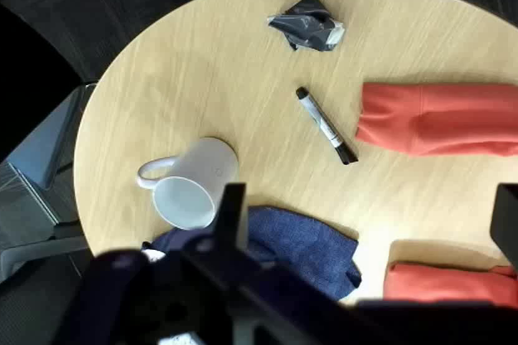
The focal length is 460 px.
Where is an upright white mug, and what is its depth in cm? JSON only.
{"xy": [210, 165], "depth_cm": 64.6}
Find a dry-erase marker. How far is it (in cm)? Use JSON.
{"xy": [324, 123], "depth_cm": 63.7}
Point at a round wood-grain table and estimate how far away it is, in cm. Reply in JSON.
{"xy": [217, 72], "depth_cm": 64.2}
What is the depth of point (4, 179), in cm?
190.4
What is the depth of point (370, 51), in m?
0.584
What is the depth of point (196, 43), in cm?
62.8
